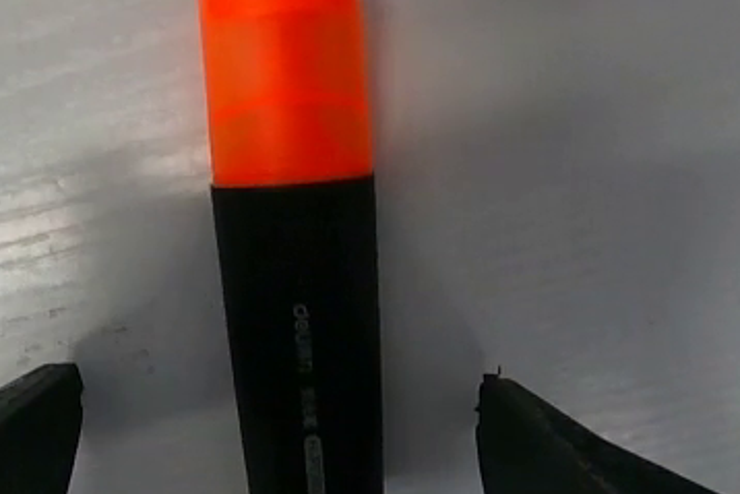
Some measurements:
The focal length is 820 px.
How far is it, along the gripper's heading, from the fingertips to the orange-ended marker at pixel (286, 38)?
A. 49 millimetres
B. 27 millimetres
B. 27 millimetres
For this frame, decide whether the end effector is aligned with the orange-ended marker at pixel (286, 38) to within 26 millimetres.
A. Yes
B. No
B. No
